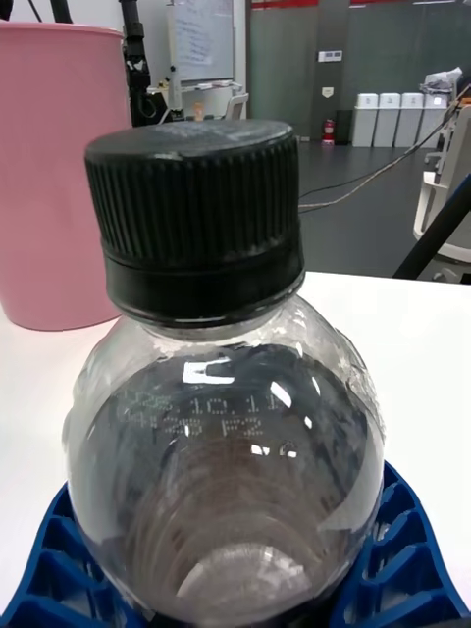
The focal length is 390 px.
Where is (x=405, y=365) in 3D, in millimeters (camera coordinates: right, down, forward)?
(131, 36, 290)

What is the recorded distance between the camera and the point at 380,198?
3543 mm

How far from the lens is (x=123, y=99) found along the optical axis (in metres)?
0.303

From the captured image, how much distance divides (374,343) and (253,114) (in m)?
6.818

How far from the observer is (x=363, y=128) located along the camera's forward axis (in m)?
5.637

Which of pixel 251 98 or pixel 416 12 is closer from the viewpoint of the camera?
pixel 416 12

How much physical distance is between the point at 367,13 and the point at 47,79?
6.411 metres

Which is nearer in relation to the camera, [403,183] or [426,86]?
[403,183]

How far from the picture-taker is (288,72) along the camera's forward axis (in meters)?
5.710

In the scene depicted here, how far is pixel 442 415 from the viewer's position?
0.810 feet

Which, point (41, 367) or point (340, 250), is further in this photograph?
point (340, 250)

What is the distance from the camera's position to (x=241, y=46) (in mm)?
5350

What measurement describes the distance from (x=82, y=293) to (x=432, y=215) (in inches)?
64.23

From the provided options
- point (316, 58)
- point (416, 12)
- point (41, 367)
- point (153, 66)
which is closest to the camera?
point (41, 367)

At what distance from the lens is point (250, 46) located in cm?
573.0

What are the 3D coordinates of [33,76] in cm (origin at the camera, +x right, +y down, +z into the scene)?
(-12.7, -15.5, 24.3)

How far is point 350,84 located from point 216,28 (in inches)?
107.10

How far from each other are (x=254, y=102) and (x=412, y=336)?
677.7 cm

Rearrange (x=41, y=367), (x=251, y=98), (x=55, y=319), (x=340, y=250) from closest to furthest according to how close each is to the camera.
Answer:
(x=41, y=367) → (x=55, y=319) → (x=340, y=250) → (x=251, y=98)

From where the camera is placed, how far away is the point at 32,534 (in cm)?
18.9

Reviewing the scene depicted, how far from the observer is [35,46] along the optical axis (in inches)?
9.31

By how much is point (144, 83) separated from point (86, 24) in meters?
2.012

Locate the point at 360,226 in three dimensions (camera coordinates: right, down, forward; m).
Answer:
(0.986, -0.699, 2.944)
